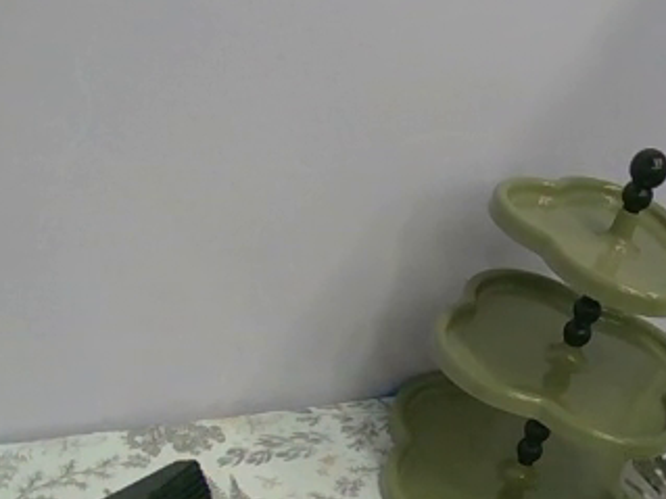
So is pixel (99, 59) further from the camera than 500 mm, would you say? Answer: yes
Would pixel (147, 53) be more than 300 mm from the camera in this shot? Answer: yes
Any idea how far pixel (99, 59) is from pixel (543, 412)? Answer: 379 mm
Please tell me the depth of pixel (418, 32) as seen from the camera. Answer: 691 mm
